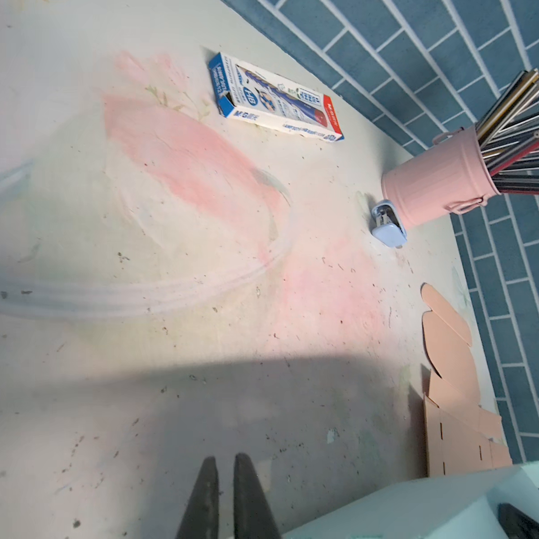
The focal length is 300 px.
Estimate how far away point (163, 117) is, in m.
0.230
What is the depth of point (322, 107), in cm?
36.3
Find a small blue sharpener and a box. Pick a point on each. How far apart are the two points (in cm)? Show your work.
Small blue sharpener: at (390, 232), depth: about 39.6 cm
Box: at (258, 98), depth: about 28.5 cm
Gap in the image plane: about 21.0 cm
Depth gap = 39.6 - 28.5 = 11.1 cm
Straight-line distance = sqrt(gap in the image plane^2 + depth gap^2) = sqrt(21.0^2 + 11.1^2) = 23.8 cm
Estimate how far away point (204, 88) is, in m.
0.264
